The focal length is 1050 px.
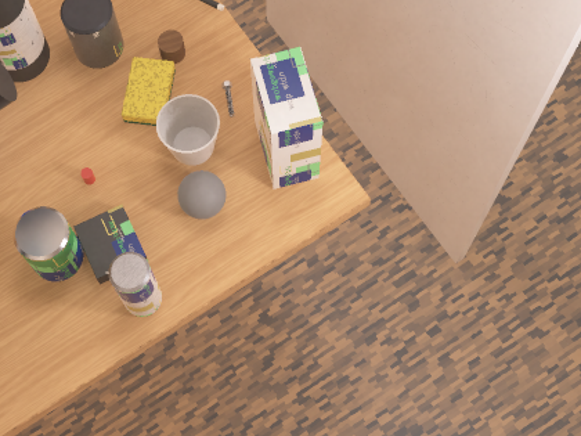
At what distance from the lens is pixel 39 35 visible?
1474mm

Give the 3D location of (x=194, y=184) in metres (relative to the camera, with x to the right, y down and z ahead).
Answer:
(-0.129, -0.045, 1.400)

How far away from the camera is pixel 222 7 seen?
155.3 centimetres

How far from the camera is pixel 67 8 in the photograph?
1439mm

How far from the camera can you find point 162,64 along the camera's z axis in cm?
150.5

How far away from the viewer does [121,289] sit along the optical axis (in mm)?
1285

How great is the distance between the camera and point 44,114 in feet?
4.95

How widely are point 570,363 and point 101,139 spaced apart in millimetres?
1193

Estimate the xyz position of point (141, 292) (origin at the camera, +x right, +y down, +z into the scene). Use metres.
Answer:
(-0.186, 0.094, 1.302)

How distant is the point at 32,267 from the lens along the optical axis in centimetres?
138.9

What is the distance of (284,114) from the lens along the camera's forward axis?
1298mm

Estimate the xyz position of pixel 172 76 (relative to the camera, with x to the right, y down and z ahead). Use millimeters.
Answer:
(-171, -204, 1508)

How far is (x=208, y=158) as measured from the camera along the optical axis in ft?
4.86
